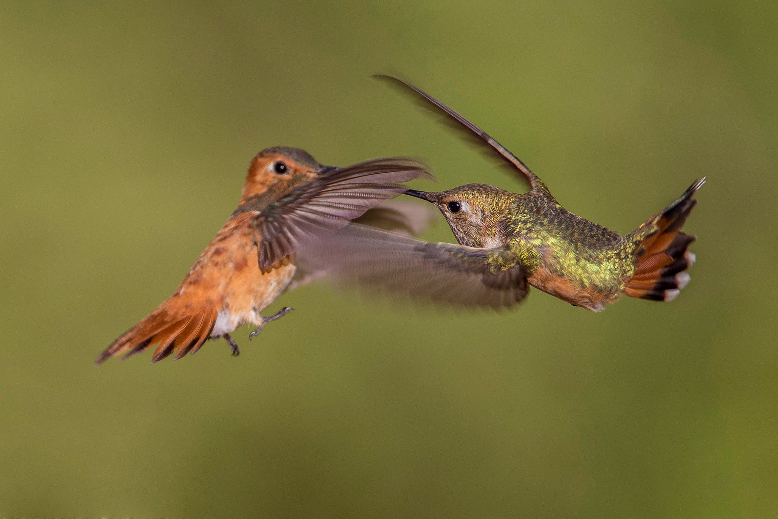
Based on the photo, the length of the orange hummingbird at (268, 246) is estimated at 8.8 centimetres.
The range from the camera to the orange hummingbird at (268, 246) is 18.9 centimetres.
